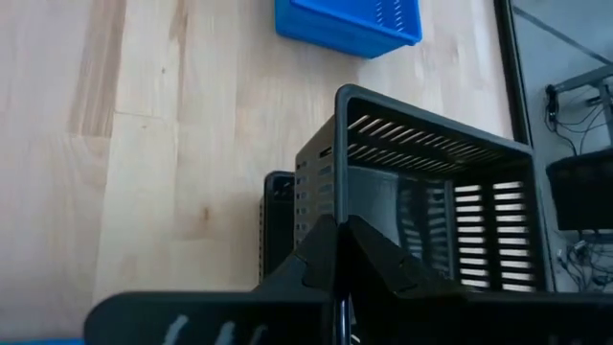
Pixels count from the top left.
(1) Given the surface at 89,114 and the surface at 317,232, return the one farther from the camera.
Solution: The surface at 89,114
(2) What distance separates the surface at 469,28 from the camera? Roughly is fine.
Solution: 476 mm
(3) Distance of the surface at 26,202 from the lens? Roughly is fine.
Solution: 192 mm
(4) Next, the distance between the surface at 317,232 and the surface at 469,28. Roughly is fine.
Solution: 520 mm
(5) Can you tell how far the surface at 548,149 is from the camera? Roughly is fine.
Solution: 2009 mm
